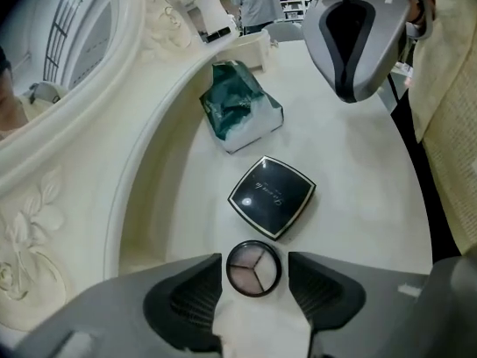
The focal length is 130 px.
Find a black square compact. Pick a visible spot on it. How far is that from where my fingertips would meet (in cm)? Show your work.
Where the fingertips would meet: at (261, 250), depth ≈ 11.0 cm
Black square compact: at (270, 196), depth ≈ 11.8 cm
Ahead = object depth - fingertip depth = 11.8 - 11.0 = 0.8 cm
Right of the fingertips ≈ 0.8 cm
Down from the fingertips ≈ -4.7 cm
Total distance = sqrt(ahead^2 + right^2 + down^2) = sqrt(0.8^2 + 0.8^2 + (-4.7)^2) = 4.8 cm
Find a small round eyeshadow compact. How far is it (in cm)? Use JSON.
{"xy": [252, 269], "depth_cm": 10.0}
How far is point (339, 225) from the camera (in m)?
0.109
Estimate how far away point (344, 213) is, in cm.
11.1
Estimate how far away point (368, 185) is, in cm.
11.2
